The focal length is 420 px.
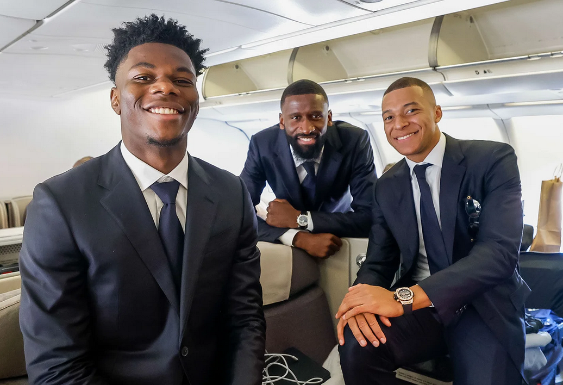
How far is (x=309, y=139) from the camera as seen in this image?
9.27 feet

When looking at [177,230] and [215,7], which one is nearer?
[177,230]

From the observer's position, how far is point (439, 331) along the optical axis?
2.08 metres

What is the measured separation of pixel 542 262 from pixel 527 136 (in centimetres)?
380

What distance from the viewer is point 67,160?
23.7 ft

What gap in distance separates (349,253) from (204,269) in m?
1.31

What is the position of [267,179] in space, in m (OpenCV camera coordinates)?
(-0.11, -0.10, 3.26)

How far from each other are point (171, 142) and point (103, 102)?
22.4 ft

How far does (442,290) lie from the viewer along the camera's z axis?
1.83 meters

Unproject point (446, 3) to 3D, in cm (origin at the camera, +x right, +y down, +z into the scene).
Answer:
(105, -120, 265)

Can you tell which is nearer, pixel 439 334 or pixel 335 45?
pixel 439 334

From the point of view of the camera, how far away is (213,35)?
3416mm

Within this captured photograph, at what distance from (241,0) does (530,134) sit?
4838 millimetres

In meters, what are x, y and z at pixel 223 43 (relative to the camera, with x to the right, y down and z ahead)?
(-0.52, -1.33, 3.72)

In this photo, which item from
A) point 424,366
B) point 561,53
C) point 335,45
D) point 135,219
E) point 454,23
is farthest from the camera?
point 335,45

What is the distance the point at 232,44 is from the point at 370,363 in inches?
115

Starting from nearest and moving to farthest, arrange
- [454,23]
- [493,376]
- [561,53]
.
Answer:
[493,376]
[561,53]
[454,23]

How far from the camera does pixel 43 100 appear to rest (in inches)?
264

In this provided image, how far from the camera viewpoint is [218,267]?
5.07 ft

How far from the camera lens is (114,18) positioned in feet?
9.02

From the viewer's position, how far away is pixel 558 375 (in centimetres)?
240

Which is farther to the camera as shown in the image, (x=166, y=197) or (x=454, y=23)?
(x=454, y=23)

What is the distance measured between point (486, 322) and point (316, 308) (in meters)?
0.95
